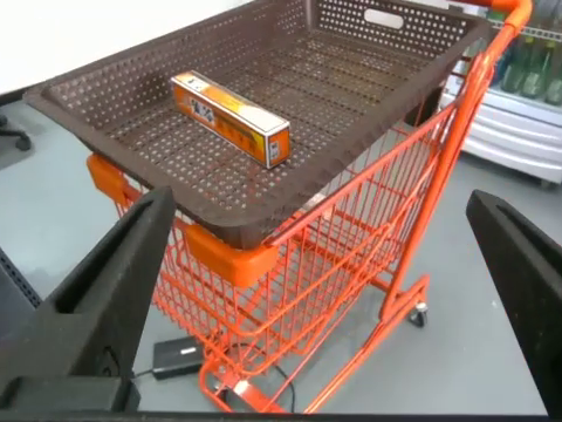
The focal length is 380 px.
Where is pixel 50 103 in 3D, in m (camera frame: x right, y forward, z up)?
(-0.275, 0.468, 0.129)

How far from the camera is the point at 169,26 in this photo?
8.601 feet

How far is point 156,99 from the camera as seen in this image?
0.577 meters

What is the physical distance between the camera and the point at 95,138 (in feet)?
1.259

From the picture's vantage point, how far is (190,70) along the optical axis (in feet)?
1.949

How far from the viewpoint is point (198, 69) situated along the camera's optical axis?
60.4cm

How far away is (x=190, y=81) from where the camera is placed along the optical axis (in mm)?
556

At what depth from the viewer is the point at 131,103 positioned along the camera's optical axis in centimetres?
55.1

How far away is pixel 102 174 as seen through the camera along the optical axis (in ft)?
1.514

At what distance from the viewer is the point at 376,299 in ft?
3.949

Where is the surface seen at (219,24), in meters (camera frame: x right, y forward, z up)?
(-0.095, 0.596, 0.290)

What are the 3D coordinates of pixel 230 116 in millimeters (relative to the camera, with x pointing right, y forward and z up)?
(-65, 498, 122)
